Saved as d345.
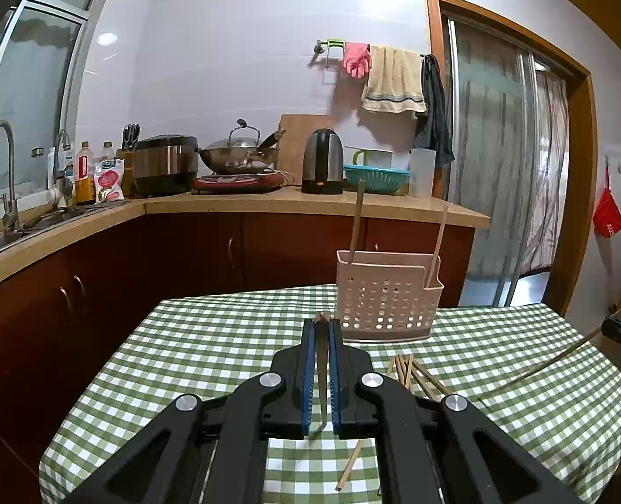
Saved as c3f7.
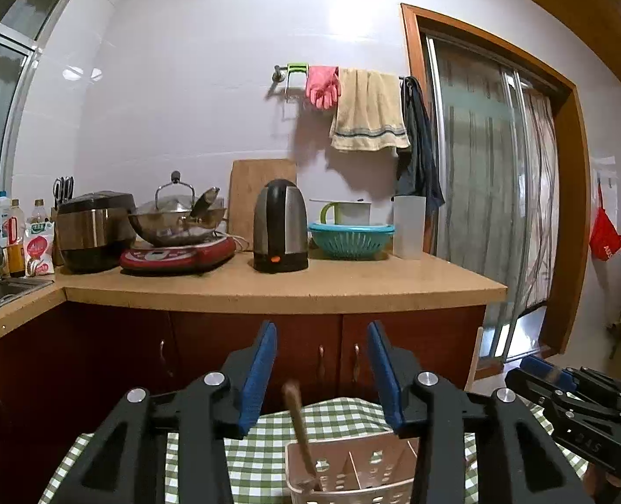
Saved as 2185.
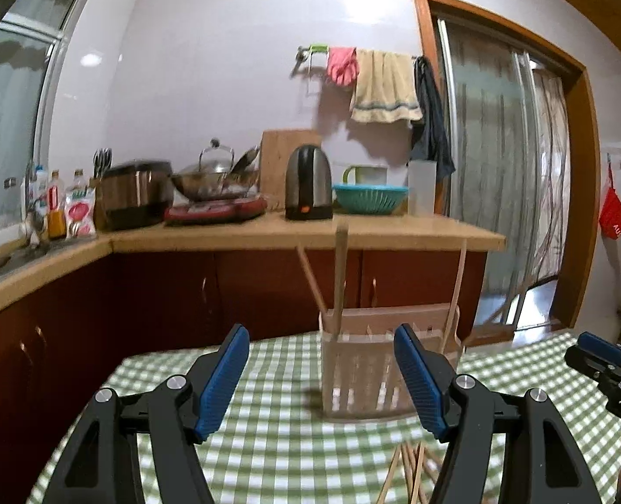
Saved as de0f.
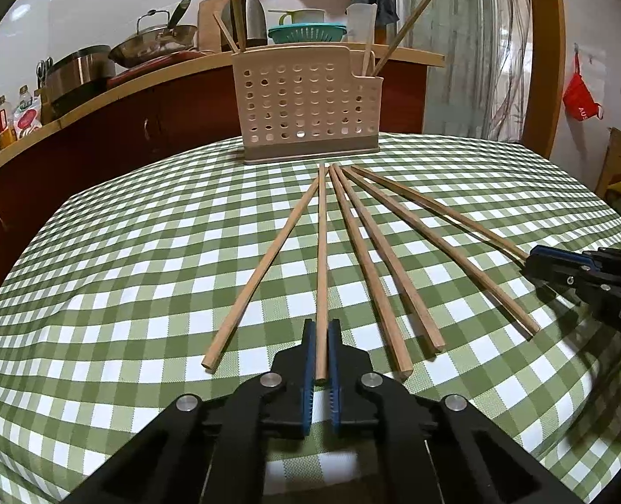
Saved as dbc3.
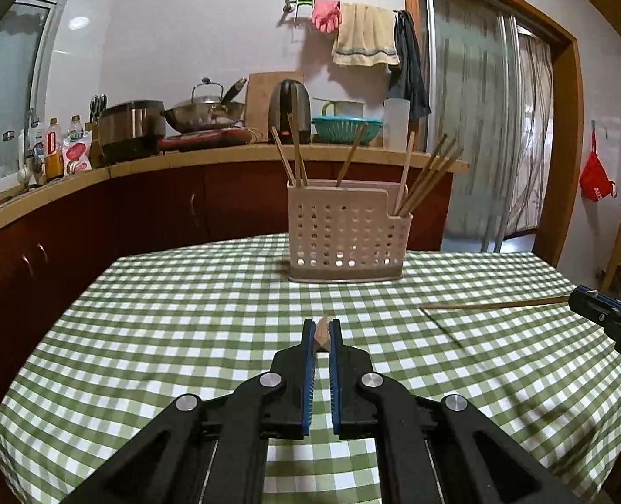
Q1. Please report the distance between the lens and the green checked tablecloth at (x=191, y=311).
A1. The green checked tablecloth at (x=191, y=311) lies at roughly 335 mm from the camera.

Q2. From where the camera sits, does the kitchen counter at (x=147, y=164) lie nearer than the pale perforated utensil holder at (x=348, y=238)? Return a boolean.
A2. false

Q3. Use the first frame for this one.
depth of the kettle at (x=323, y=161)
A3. As far as I can tell, the kettle at (x=323, y=161) is 862 mm from the camera.

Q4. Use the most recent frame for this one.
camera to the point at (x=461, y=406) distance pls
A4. In camera coordinates, the point at (x=461, y=406) has a depth of 58 mm.

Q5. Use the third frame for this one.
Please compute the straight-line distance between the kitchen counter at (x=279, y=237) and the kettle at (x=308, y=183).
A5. The vector from the kitchen counter at (x=279, y=237) to the kettle at (x=308, y=183) has a length of 219 mm.

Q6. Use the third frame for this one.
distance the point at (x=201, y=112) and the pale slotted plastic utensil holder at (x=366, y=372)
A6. Straight-line distance, the point at (x=201, y=112) to the pale slotted plastic utensil holder at (x=366, y=372): 1282 mm.

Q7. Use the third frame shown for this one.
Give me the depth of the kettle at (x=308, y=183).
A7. The kettle at (x=308, y=183) is at a depth of 753 mm.

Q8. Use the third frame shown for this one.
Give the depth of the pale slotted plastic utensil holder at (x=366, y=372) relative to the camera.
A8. The range from the camera to the pale slotted plastic utensil holder at (x=366, y=372) is 281 mm.

